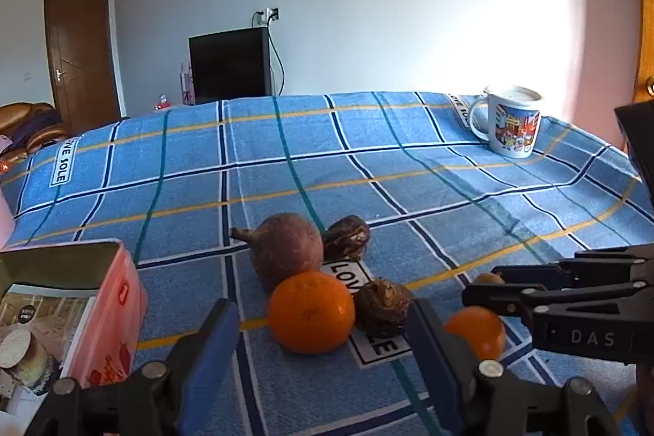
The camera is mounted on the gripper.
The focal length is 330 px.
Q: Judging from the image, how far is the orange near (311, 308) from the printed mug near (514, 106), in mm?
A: 409 mm
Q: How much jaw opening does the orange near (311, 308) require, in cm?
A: 4 cm
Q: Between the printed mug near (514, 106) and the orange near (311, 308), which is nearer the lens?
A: the orange
